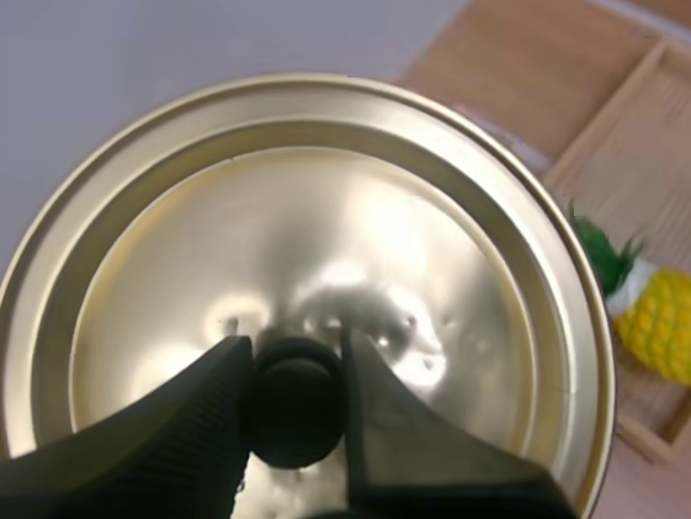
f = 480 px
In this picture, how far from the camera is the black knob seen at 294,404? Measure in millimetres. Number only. 119
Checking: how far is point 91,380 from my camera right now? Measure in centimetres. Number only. 14.7
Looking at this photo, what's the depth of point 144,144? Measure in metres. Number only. 0.142
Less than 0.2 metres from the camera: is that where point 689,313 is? Nope
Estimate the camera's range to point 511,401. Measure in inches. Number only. 5.7
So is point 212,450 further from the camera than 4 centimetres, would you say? Yep
